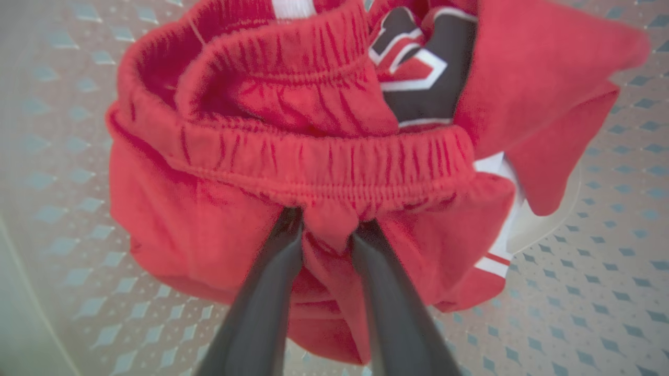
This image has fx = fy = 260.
(1) Between the spot at pixel (59,208) and the spot at pixel (533,200), which is nearer the lens?
Solution: Going with the spot at pixel (59,208).
(2) Between the spot at pixel (506,261) and the spot at pixel (562,301), which is nearer the lens?
Solution: Going with the spot at pixel (562,301).
(3) Between the spot at pixel (567,126) and the spot at pixel (81,130), which is nearer the lens?
Solution: Going with the spot at pixel (81,130).
(4) Report the depth value at the spot at pixel (606,335). Round it.
Solution: 11 cm or so.
